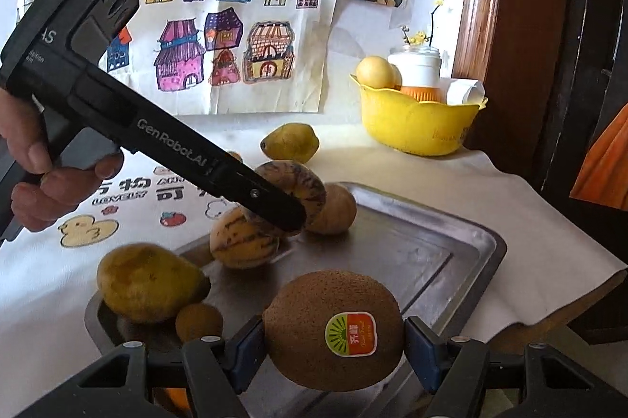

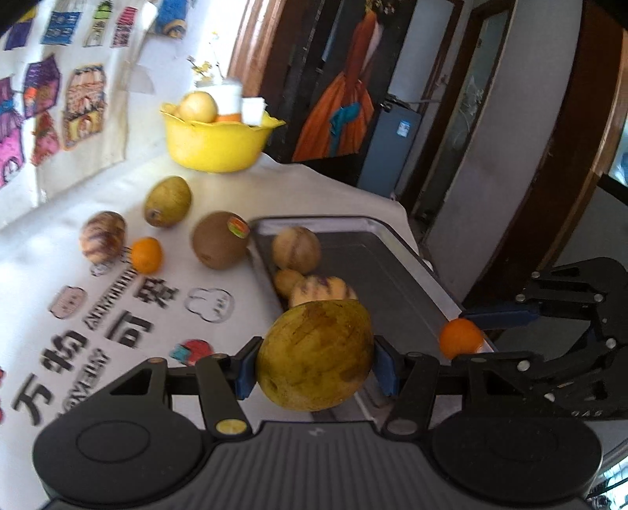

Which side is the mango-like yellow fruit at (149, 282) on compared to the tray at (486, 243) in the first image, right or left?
Left.
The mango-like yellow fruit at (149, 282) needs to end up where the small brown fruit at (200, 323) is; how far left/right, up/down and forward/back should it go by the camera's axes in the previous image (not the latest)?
Right: 29 mm / down: 24 mm / forward: 6 mm.
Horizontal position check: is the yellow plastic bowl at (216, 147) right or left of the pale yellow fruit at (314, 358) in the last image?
Left.
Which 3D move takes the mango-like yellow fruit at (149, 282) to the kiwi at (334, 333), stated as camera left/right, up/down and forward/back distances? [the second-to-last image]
Right: 106 mm / down: 8 mm / back: 64 mm.
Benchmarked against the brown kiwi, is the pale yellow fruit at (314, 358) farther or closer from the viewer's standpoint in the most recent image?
Closer.
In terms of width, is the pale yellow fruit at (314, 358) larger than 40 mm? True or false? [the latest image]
True.
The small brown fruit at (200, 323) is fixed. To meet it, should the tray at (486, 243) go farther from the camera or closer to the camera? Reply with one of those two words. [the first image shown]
Closer.
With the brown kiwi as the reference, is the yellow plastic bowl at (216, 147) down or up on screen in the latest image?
Up.
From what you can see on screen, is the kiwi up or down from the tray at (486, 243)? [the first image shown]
Down.
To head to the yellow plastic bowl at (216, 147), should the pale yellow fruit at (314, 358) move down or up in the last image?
Up.
